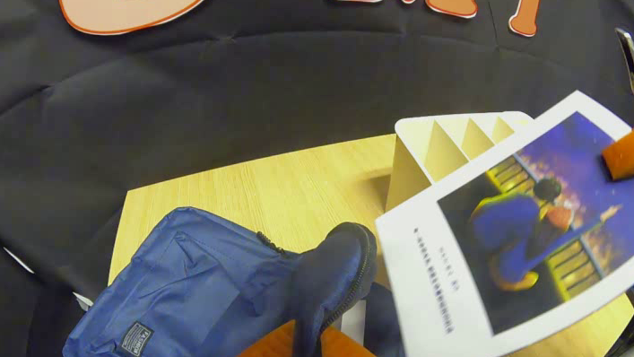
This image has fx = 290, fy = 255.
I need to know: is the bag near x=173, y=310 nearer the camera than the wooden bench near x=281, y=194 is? yes
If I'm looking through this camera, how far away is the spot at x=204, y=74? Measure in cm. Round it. 46 centimetres
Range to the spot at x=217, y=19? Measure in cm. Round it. 38 centimetres
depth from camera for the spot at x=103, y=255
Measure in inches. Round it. 22 inches
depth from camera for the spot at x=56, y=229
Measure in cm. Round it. 44 centimetres
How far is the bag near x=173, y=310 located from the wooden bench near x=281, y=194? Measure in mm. 343 millimetres
